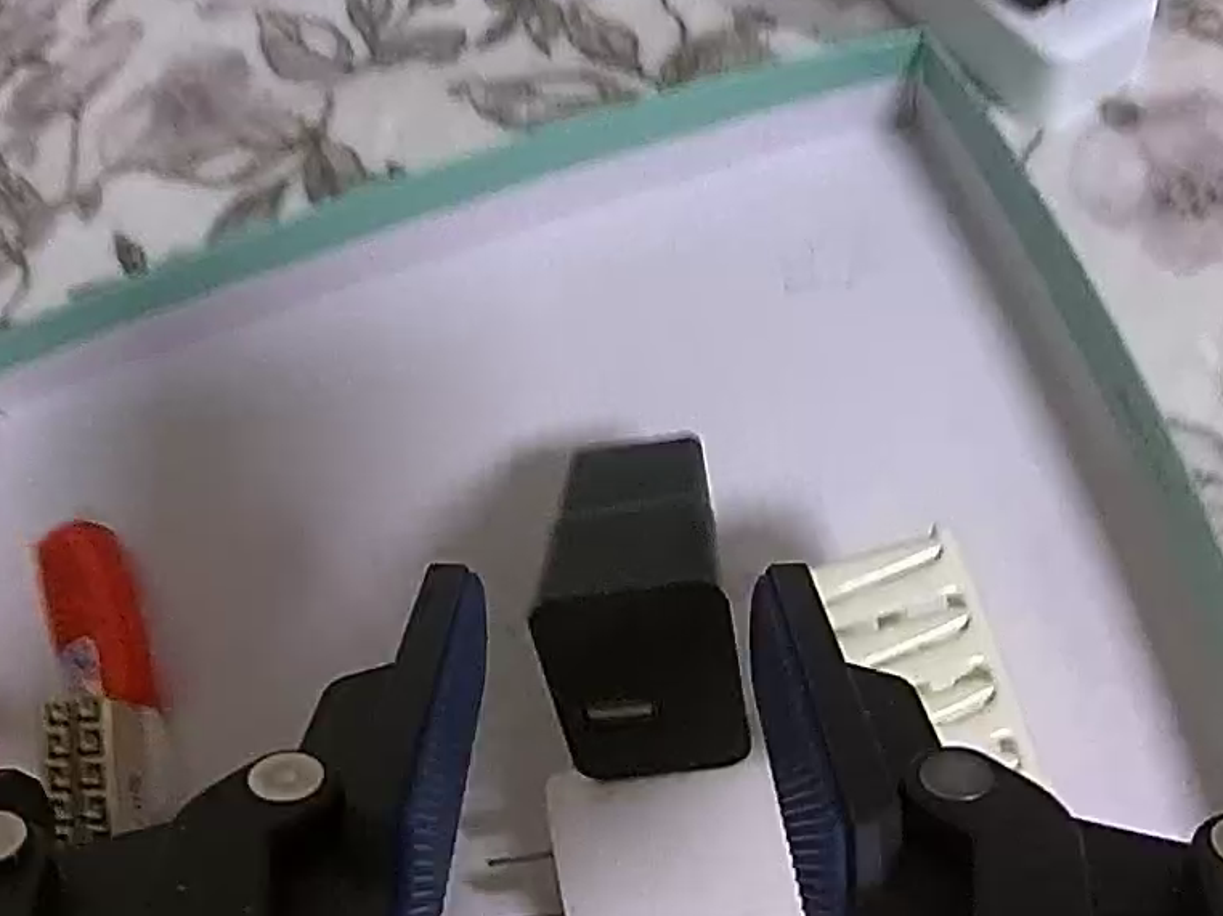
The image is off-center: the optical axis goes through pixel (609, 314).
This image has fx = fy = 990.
(1) Camera-frame coordinates of the white plug adapter (x right, y up, z forward), in inches?
Solution: (-0.1, -3.7, 5.9)
